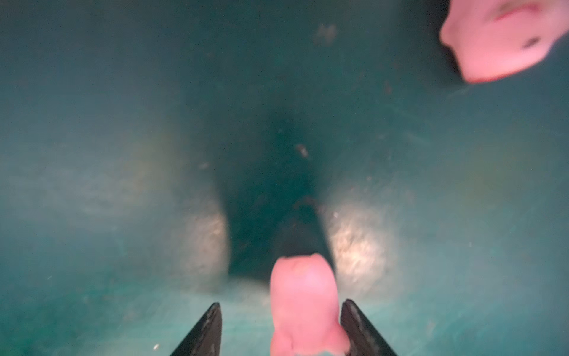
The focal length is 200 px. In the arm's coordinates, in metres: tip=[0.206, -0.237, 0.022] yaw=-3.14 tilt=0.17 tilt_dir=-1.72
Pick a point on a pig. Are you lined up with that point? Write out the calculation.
Pig: at (303, 308)
Where the gripper would land: (281, 306)
Offset right in the image ≈ 0.009 m
Offset up in the image ≈ 0.007 m
Image right, in the arm's axes = (cos(yaw), sin(yaw)) = (cos(-3.14), sin(-3.14)) = (-1.000, -0.002)
Image up, in the arm's axes = (-sin(yaw), cos(yaw)) = (0.002, -1.000)
Move = offset right · image right + offset up · image up = 0.009 · (-1.000, -0.002) + 0.007 · (0.002, -1.000) = (-0.009, -0.007) m
New position = tip + move = (0.206, -0.237) + (-0.009, -0.007) = (0.197, -0.244) m
Distance to move = √((-0.009)² + (-0.007)²) = 0.011 m
Lined up (within 0.02 m)? 0.011 < 0.02, so yes
